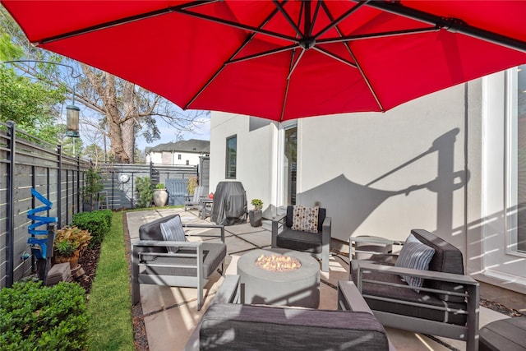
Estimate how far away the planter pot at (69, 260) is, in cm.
334.0
